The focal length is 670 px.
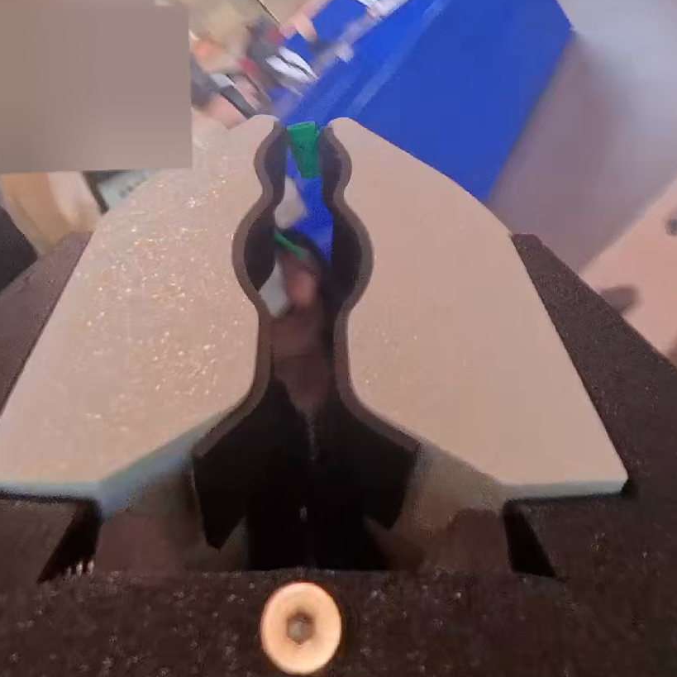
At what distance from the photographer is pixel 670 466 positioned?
0.238 feet

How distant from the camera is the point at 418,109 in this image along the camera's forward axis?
0.359 m

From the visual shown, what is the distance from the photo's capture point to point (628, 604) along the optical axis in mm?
64

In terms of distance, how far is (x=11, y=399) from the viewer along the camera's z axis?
74 mm

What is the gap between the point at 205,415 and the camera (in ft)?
0.243

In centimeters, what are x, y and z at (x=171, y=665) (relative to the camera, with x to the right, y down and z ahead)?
(-1.2, 2.2, 5.5)

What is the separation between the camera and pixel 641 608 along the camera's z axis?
0.209ft

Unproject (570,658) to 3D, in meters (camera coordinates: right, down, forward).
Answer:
(0.017, 0.021, 0.057)

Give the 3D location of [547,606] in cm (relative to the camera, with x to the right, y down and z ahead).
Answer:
(1.6, 1.9, 5.9)

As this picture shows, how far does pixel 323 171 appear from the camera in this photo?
121mm

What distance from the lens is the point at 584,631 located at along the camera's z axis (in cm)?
5.8

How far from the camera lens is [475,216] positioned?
0.325 feet
